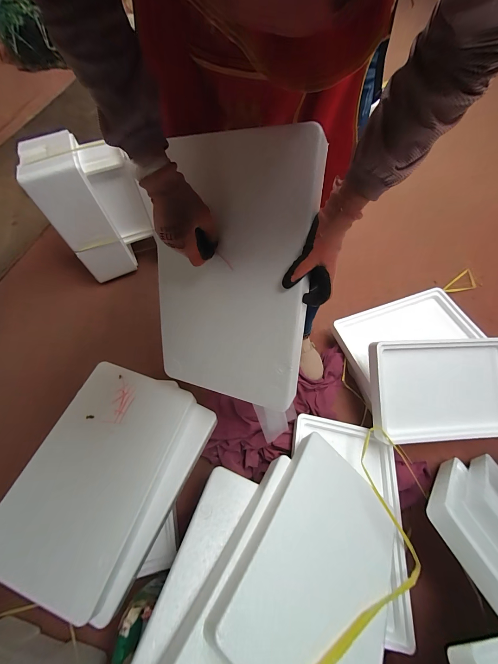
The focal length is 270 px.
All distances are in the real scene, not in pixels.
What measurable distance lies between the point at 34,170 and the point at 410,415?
1493 mm

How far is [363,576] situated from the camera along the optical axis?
1.790 feet

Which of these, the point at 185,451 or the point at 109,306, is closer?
the point at 185,451

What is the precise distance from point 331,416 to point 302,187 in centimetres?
70.6

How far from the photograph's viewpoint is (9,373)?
1230 millimetres

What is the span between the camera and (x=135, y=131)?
334 millimetres

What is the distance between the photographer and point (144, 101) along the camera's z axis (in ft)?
1.056

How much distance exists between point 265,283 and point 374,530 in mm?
638

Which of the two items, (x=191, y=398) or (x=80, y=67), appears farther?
(x=191, y=398)

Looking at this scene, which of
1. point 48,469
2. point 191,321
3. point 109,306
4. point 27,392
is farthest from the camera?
point 27,392

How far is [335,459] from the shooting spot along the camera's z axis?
71.3 centimetres

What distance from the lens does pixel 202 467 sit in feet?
2.717

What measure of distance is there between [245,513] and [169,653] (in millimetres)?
238

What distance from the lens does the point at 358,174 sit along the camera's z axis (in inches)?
13.60

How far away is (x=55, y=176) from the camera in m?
0.824

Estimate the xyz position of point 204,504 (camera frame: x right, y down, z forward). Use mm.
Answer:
(-101, 387, 600)

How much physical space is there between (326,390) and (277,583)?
0.543 meters

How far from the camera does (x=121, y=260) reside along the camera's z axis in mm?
1125

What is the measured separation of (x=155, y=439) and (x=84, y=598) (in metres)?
0.294

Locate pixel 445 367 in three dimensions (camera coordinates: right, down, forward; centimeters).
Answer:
(70.4, 12.7, 95.4)

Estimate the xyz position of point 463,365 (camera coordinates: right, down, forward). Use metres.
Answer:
(0.737, 0.114, 0.915)

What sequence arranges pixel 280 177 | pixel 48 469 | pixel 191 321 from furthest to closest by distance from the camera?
pixel 48 469 > pixel 191 321 > pixel 280 177
